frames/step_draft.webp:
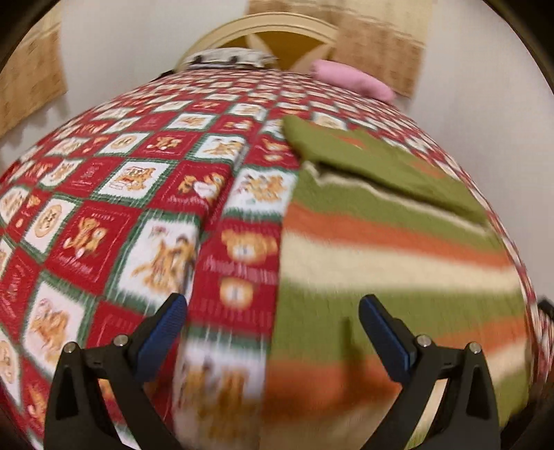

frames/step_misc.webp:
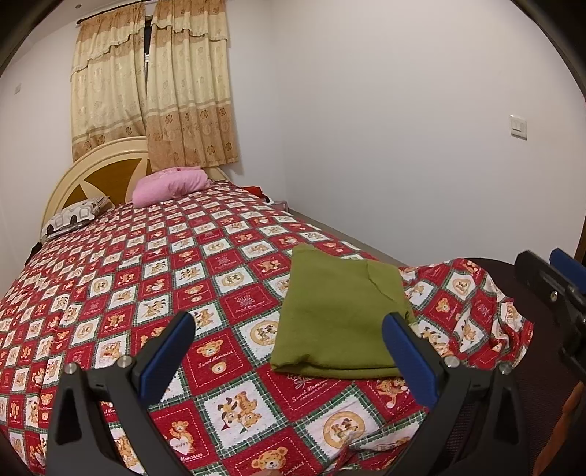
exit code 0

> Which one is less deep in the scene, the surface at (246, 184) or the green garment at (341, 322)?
the green garment at (341, 322)
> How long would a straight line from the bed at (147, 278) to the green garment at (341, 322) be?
48.7 cm
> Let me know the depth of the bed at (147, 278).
50.0 cm
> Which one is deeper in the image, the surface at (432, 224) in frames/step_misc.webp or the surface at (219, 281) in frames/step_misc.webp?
the surface at (432, 224) in frames/step_misc.webp
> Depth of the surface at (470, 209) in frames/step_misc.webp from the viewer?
83.9 cm
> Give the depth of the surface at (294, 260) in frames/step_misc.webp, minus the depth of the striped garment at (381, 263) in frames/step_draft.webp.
26.8 cm
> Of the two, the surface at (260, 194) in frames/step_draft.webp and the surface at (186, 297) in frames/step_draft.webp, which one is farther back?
the surface at (260, 194) in frames/step_draft.webp
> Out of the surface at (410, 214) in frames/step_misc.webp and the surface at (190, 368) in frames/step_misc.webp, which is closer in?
the surface at (190, 368) in frames/step_misc.webp
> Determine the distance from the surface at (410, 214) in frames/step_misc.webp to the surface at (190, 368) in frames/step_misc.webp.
133.7 cm
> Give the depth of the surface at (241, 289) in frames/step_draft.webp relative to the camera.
13.4 cm
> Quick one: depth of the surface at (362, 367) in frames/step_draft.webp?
10.4 cm
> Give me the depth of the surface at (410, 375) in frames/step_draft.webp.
5.3 cm
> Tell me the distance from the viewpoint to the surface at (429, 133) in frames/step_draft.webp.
146.5 cm
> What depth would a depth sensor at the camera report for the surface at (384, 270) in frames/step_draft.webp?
15.0 cm
